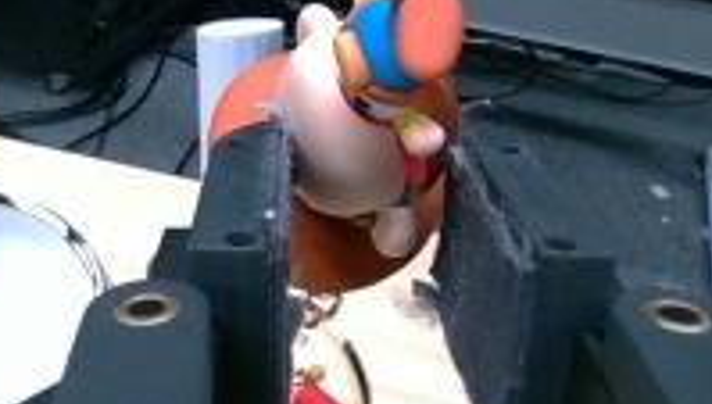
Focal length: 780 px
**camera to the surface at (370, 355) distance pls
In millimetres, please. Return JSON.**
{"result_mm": 437}

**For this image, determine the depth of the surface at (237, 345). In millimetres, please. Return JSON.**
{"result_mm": 76}

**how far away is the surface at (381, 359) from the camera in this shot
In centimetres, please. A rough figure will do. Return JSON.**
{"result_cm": 44}

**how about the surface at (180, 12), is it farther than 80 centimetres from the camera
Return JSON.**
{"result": true}

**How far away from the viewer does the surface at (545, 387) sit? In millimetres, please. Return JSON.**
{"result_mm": 81}

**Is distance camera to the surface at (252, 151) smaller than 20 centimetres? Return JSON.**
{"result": true}

